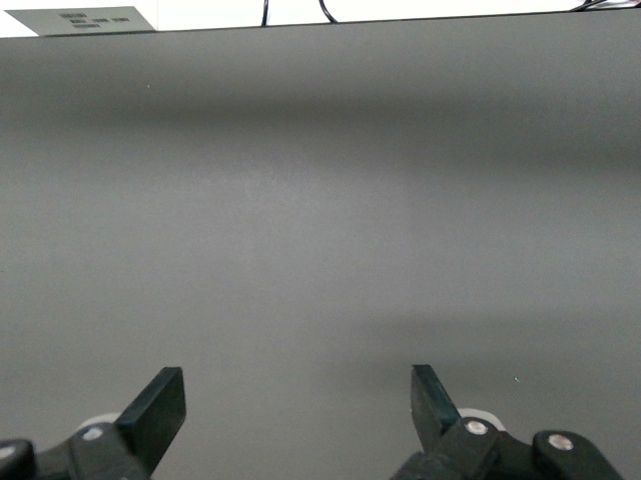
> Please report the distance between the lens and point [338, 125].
Close to 50.7cm.
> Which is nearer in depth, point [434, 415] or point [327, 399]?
Point [434, 415], I think.
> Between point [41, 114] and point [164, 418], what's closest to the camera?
Point [164, 418] sits closer.
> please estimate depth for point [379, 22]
Roughly 50.3cm.
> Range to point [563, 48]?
Roughly 48.9cm.
